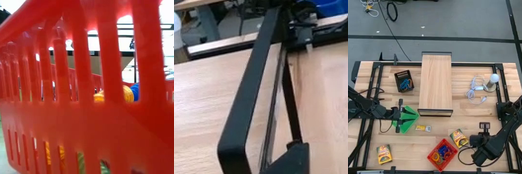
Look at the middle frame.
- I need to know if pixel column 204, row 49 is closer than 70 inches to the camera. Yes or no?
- Yes.
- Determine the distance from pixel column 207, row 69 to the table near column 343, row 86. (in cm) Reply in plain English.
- The table near column 343, row 86 lies at a distance from pixel column 207, row 69 of about 26.7 centimetres.
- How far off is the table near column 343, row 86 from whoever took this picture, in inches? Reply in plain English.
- The depth of the table near column 343, row 86 is 19.4 inches.
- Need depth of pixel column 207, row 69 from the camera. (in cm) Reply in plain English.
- Pixel column 207, row 69 appears at a camera distance of 29.1 centimetres.
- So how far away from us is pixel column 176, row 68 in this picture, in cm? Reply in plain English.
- Along the camera's viewing axis, pixel column 176, row 68 is 31.8 centimetres out.
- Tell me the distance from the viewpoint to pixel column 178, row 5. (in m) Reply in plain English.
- The z-distance from the camera to pixel column 178, row 5 is 1.839 metres.
